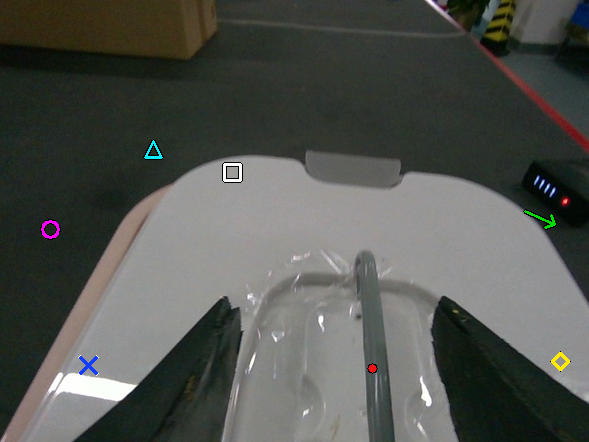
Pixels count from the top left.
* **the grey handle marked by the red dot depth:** 145 mm
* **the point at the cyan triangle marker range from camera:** 565 mm
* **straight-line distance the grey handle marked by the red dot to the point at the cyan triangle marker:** 522 mm
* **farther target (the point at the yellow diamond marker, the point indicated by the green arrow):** the point indicated by the green arrow
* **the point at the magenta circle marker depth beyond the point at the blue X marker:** 284 mm
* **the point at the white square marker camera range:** 228 mm
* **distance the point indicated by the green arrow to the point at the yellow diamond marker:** 403 mm
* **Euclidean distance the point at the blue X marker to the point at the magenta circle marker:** 356 mm
